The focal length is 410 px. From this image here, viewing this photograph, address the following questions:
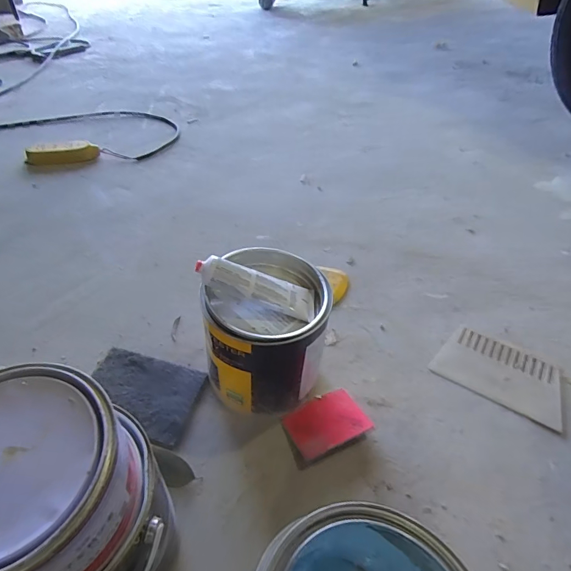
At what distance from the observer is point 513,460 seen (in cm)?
50.9

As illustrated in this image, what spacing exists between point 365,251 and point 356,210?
0.472ft

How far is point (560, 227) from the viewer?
86.4 centimetres

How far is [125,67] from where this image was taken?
1.44m

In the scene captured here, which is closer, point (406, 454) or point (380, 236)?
point (406, 454)

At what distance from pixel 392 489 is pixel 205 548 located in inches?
8.44

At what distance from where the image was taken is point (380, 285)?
0.72 m

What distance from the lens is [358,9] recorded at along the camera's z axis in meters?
2.19

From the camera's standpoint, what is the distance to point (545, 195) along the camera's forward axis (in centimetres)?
95.4

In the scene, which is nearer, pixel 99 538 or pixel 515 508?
pixel 99 538

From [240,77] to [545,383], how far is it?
4.343 feet

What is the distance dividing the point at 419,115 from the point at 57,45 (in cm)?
142.2

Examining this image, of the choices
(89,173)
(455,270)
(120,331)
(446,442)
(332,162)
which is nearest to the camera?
(446,442)

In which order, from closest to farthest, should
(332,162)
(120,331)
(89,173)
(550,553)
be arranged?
(550,553)
(120,331)
(89,173)
(332,162)

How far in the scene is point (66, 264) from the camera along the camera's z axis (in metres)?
0.70

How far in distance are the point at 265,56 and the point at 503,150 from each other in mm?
992

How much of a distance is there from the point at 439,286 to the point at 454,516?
37.2 cm

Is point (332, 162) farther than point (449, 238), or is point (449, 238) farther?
point (332, 162)

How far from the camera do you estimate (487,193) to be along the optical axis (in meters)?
0.95

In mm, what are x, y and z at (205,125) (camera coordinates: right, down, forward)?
(-234, -461, 1147)

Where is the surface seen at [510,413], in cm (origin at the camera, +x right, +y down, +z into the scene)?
(29.0, 16.6, 54.9)

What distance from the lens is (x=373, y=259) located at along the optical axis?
770mm

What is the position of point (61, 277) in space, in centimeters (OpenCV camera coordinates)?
(-39.0, -1.5, 67.8)
